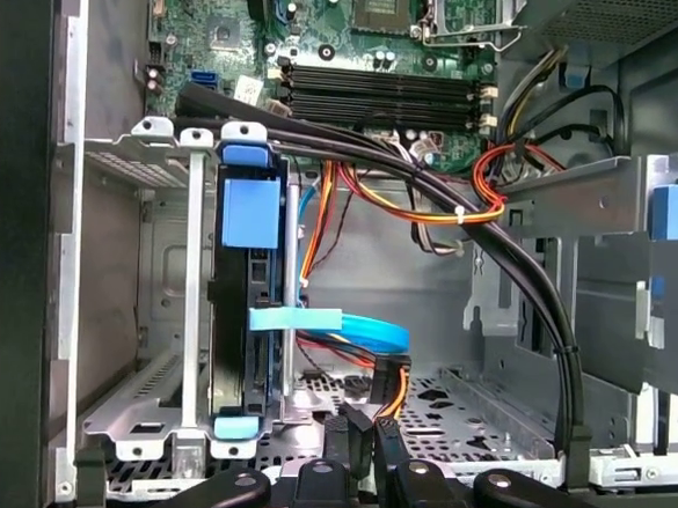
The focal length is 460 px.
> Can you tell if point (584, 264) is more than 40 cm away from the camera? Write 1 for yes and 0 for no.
0
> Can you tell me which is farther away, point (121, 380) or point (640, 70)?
From the camera's viewpoint, the farther of point (121, 380) and point (640, 70) is point (640, 70).
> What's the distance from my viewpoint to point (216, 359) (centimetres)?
The camera's distance to point (216, 359) comes out to 18.0 cm.
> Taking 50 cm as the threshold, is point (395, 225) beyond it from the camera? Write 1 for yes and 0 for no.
0
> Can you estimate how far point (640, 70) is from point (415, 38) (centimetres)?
Measured in 3D, the distance from point (415, 38) to point (640, 70) is 16.9 cm.
